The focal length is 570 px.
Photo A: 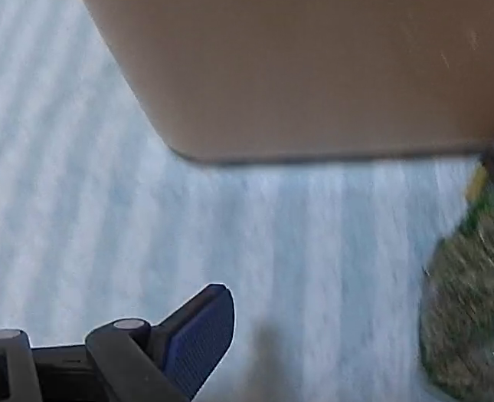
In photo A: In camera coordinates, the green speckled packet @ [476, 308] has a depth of 15.9 centimeters.
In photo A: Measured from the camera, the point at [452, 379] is 16.0 centimeters away.
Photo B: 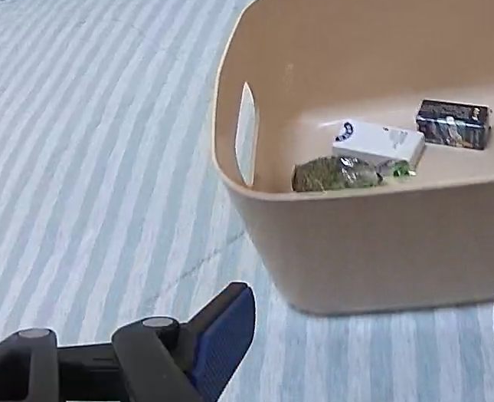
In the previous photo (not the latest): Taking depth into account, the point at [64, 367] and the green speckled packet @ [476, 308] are 11.8 centimeters apart.
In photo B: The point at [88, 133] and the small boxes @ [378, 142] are 24.2 centimeters apart.
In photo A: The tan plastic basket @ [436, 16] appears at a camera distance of 14.7 centimeters.
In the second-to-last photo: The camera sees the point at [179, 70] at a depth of 17.8 centimeters.
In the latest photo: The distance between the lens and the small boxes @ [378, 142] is 38.9 centimeters.
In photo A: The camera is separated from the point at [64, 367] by 9.6 centimeters.
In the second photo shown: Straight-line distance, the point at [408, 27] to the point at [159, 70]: 23.6 centimeters.
